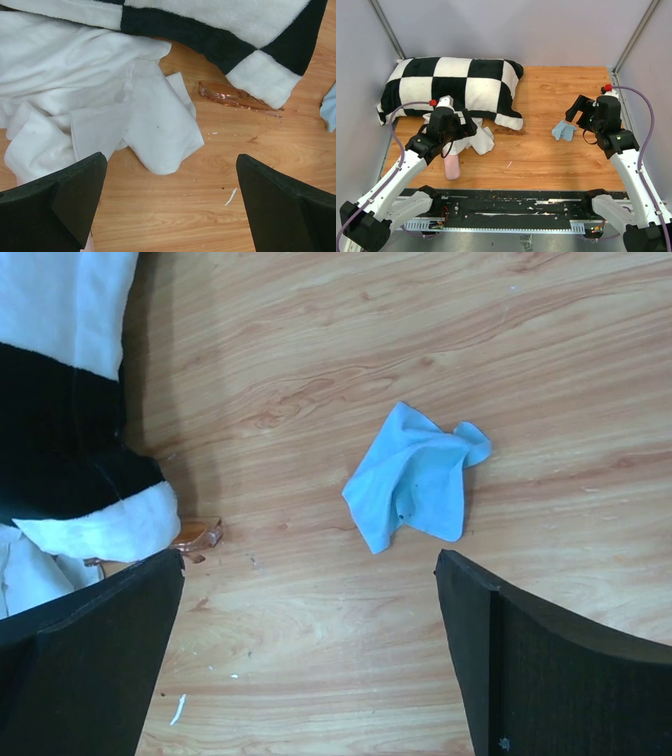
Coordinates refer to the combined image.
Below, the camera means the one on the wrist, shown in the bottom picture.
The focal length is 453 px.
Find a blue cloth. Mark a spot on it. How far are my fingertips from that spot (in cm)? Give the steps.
Where the fingertips would meet: pixel (307, 561), depth ~ 14.9 cm
Blue cloth: pixel (414, 478), depth ~ 34.5 cm
Forward = object depth - fingertip depth = 34.5 - 14.9 = 19.6 cm
Right of the fingertips ~ 7.4 cm
Down from the fingertips ~ -3.7 cm
Distance = sqrt(forward**2 + right**2 + down**2) = sqrt(19.6**2 + 7.4**2 + (-3.7)**2) = 21.3 cm
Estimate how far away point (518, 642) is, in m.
0.09
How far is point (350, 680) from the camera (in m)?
0.36
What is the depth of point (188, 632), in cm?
42.4
